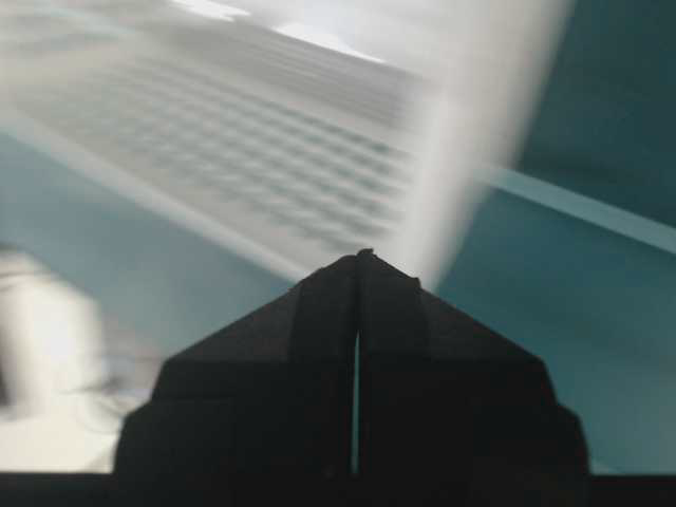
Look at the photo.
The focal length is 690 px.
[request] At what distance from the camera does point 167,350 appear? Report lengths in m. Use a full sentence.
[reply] Seen from the camera, point 167,350 lies at a depth of 0.648 meters.
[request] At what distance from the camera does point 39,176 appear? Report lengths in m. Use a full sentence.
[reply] Seen from the camera, point 39,176 lies at a depth of 0.678 meters.
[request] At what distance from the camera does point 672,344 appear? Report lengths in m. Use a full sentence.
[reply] Seen from the camera, point 672,344 lies at a depth of 0.334 meters.
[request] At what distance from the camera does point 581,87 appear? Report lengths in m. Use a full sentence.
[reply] Seen from the camera, point 581,87 lies at a depth of 0.310 meters.
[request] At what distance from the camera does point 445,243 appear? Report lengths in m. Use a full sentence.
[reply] Seen from the camera, point 445,243 lies at a depth of 0.390 meters.
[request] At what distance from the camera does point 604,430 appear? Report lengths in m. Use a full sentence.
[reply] Seen from the camera, point 604,430 lies at a depth of 0.380 meters.
